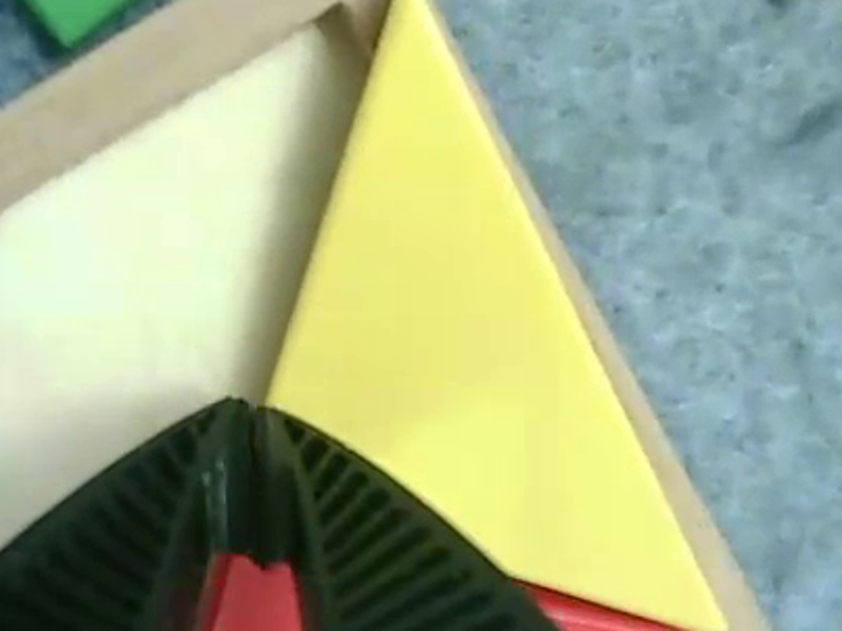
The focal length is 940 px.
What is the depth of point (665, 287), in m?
0.133
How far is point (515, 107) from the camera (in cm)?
12.5
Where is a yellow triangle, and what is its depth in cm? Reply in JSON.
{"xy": [437, 352], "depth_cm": 11.5}
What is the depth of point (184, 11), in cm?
11.0
